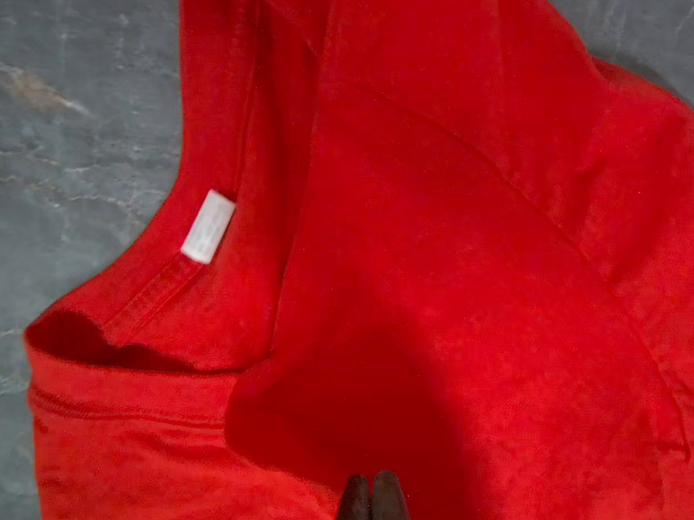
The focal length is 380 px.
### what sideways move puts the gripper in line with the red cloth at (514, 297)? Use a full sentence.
Compared with the fingertips, the red cloth at (514, 297) sits off to the side by 2.4 in right.

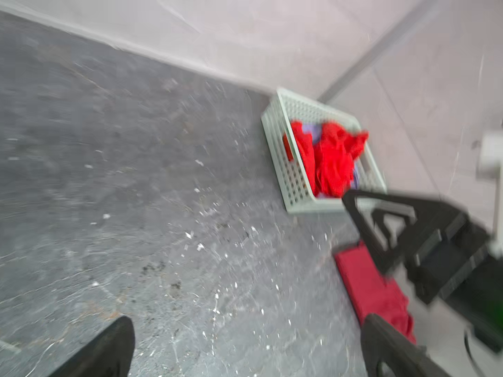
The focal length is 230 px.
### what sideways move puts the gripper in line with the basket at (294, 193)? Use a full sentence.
Compared with the fingertips, the basket at (294, 193) sits off to the side by 4.0 in right.

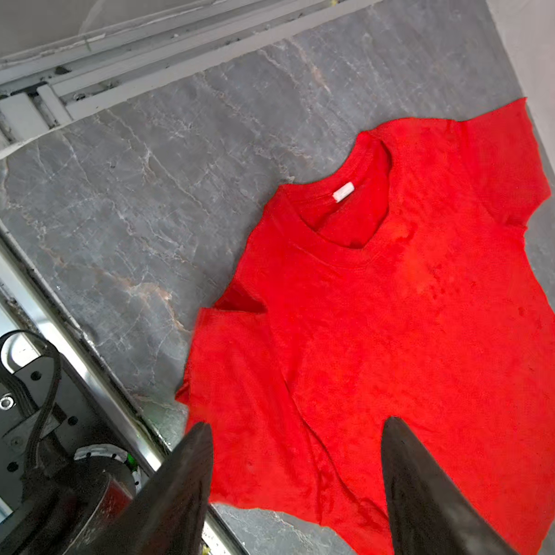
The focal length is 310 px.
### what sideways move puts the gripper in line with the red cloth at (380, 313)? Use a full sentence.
Compared with the fingertips, the red cloth at (380, 313) sits off to the side by 3.9 in right.

